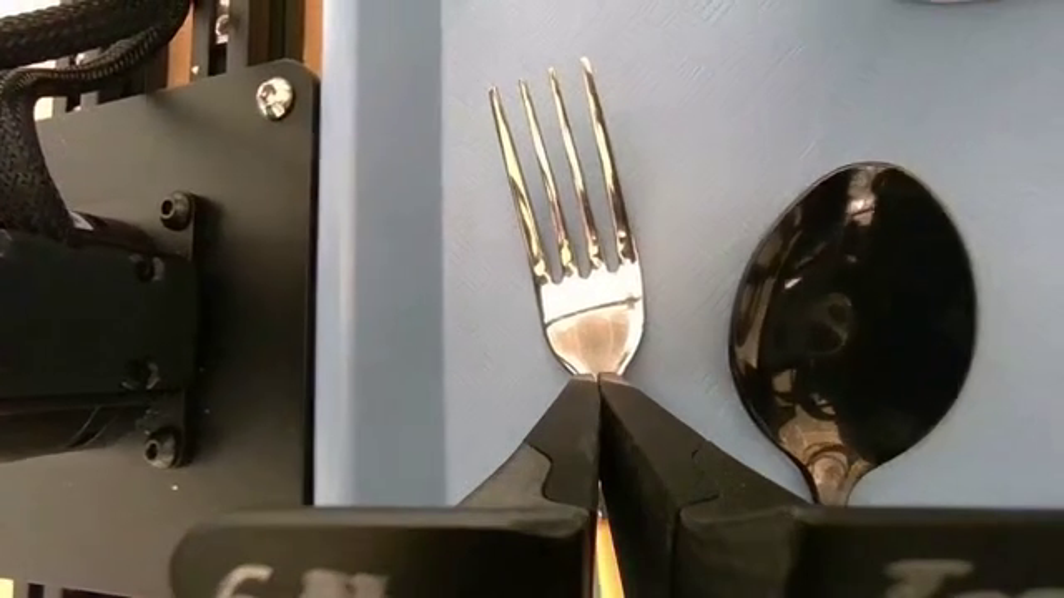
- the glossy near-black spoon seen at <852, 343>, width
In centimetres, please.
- Approx. 4.8cm
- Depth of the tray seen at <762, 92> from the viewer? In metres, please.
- Approx. 0.110m
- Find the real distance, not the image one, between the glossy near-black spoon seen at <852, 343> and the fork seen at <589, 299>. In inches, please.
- Approx. 2.0in
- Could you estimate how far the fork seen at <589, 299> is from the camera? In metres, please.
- Approx. 0.114m
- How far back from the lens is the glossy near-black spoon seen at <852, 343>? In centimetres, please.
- Approx. 9.9cm
